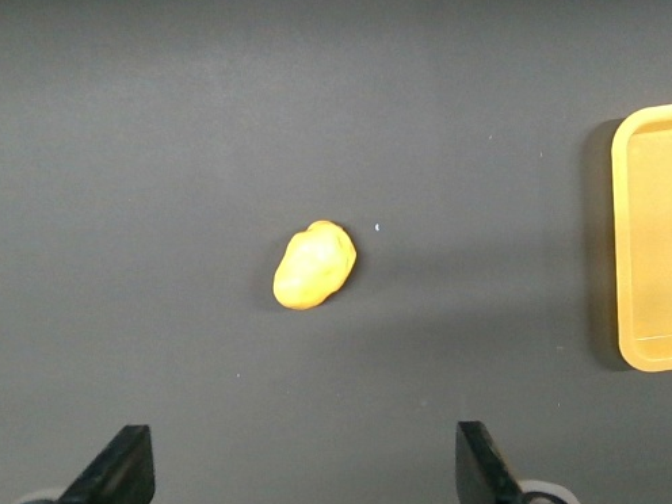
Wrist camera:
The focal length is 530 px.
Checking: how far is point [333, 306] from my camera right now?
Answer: 558 mm
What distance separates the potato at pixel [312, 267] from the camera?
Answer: 495 mm
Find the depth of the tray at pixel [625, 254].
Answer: 515 mm
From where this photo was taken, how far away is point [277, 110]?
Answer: 521 mm
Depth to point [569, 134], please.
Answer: 519 mm
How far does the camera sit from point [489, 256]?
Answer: 544 mm
